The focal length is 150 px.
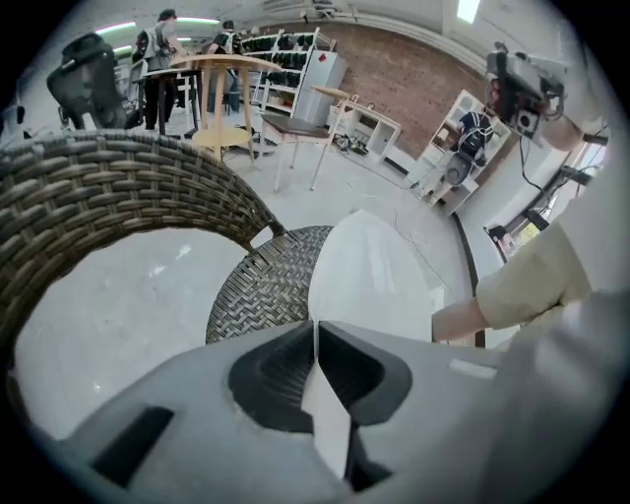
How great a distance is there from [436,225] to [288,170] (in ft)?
5.988

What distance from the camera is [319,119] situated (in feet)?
8.097

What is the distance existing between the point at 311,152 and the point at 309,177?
2.068 feet

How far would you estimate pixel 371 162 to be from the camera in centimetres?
205.2

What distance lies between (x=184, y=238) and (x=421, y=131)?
3368 millimetres

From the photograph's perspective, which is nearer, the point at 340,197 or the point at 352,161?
the point at 340,197

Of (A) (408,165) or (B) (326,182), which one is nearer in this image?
(B) (326,182)

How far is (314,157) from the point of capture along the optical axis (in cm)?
151.4

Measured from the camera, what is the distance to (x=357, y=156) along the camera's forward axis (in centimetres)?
203.9

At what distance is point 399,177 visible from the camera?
2.102 metres

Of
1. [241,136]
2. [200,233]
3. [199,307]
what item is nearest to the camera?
[199,307]

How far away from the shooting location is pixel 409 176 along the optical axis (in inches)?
76.12

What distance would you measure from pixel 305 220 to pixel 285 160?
0.780m

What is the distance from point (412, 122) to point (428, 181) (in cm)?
119.6

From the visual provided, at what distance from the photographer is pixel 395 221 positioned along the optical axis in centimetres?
122.3

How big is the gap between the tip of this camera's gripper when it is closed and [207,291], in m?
0.603

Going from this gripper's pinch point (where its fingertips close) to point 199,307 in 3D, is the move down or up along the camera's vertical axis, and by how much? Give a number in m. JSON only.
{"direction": "down", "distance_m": 0.184}

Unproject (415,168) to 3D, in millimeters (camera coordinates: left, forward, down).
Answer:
(-1521, 1805, -1162)

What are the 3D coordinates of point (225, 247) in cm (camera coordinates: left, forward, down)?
(40.9, 62.3, 0.6)

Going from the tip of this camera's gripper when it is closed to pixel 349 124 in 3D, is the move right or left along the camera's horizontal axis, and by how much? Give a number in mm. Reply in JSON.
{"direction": "right", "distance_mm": 622}

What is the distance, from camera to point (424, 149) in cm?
198.0

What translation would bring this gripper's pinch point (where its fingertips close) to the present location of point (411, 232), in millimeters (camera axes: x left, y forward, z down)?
(-893, 1105, -177)

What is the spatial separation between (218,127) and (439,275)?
6.029 ft

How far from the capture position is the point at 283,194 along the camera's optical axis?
38.62 inches

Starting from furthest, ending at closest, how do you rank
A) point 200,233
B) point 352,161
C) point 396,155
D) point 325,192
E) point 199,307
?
point 396,155, point 352,161, point 325,192, point 200,233, point 199,307

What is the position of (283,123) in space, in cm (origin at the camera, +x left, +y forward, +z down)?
(17.3, 68.9, -70.1)

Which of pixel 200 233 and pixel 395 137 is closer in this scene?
pixel 200 233
